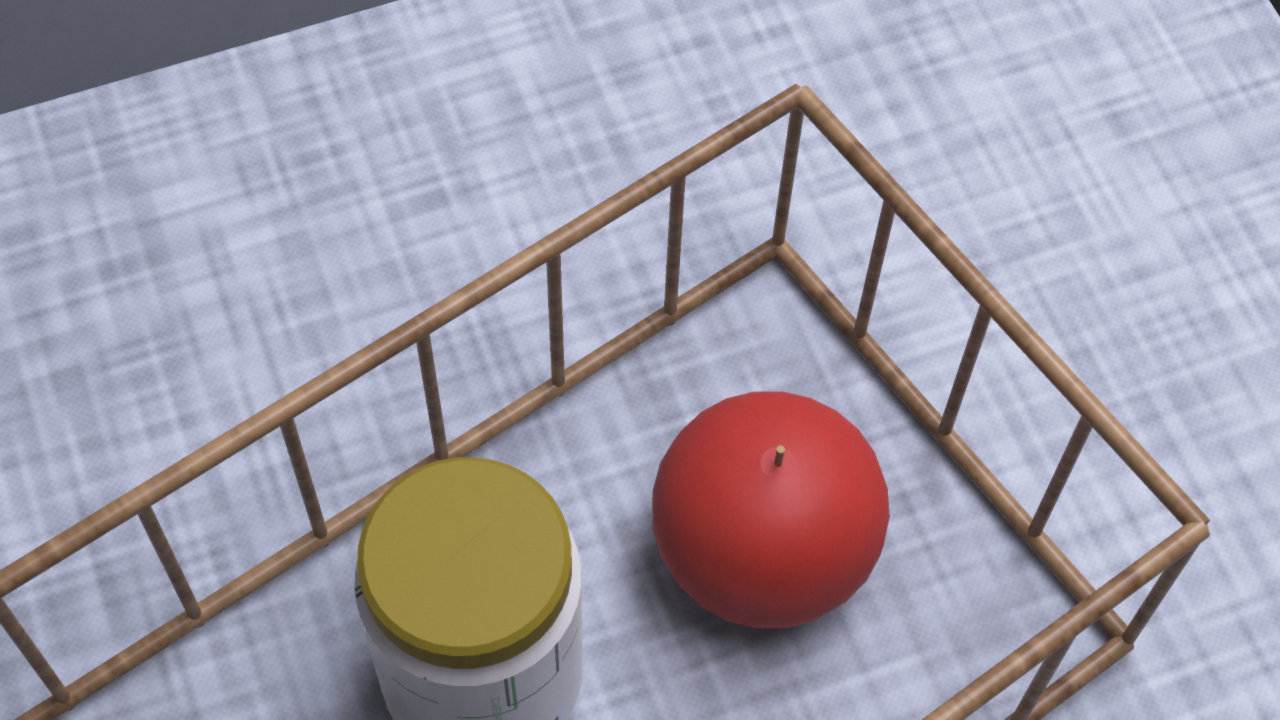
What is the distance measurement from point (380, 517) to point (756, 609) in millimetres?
128

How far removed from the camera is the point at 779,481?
63.5 centimetres

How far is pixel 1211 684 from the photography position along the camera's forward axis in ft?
2.235

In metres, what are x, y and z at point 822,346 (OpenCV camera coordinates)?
(0.065, -0.005, 0.738)

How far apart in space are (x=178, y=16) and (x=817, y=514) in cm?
78.8

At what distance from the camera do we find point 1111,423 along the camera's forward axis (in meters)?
0.610

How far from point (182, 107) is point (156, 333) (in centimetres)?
9.7

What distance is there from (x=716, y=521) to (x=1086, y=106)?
257 millimetres

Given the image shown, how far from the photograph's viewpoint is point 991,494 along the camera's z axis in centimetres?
70.4

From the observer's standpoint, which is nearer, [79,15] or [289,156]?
[289,156]

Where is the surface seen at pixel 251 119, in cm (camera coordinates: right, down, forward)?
(-14.6, -9.1, 77.9)

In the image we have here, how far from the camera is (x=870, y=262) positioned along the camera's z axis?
68.6cm

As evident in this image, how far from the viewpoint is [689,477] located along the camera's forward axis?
0.645m

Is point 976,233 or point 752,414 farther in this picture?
point 976,233

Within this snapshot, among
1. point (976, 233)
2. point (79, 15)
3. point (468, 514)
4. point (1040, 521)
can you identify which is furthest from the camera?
point (79, 15)

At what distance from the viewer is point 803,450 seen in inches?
25.24

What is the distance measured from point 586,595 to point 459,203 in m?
0.161

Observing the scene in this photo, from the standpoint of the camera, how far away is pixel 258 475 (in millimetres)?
711

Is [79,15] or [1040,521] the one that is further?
[79,15]

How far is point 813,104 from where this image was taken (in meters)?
0.661

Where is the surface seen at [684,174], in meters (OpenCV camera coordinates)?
(0.014, -0.058, 0.651)

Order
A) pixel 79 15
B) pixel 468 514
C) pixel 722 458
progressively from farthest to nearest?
1. pixel 79 15
2. pixel 722 458
3. pixel 468 514

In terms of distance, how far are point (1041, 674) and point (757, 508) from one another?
99 millimetres
